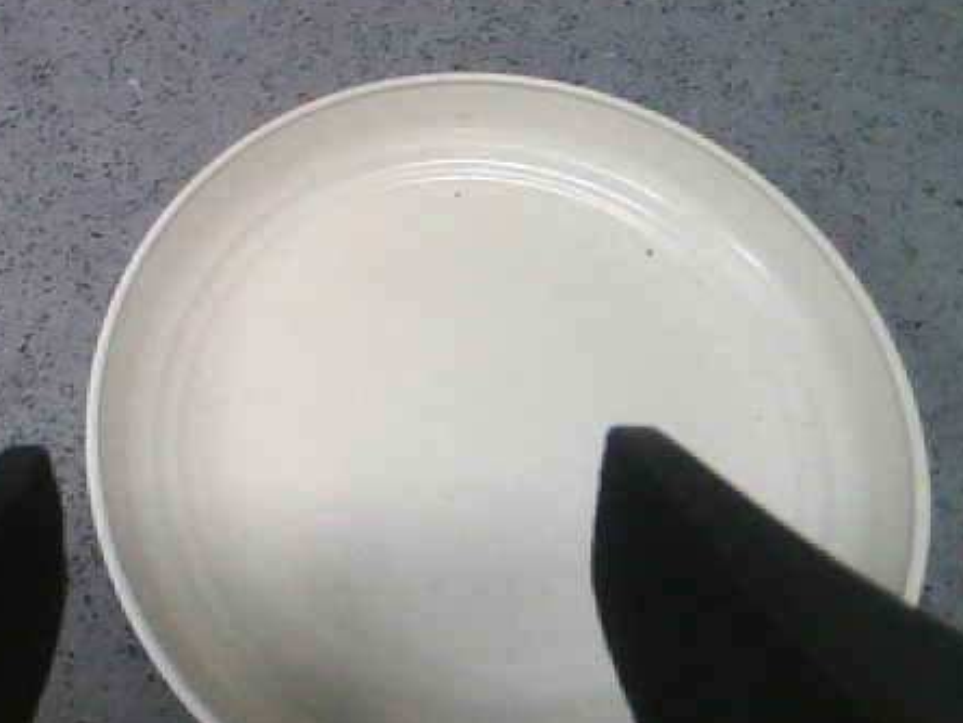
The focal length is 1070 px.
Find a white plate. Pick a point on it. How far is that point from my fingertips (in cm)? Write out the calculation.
Where the fingertips would meet: pixel (325, 508), depth ≈ 12.0 cm
White plate: pixel (381, 332), depth ≈ 29.1 cm
Forward = object depth − fingertip depth = 29.1 − 12.0 = 17.1 cm
Right of the fingertips ≈ 1.6 cm
Down from the fingertips ≈ -0.5 cm
Distance = √(forward² + right² + down²) = √(17.1² + 1.6² + (-0.5)²) = 17.2 cm
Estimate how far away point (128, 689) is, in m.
0.25
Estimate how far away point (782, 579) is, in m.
0.09
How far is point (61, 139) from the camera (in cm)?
33.3
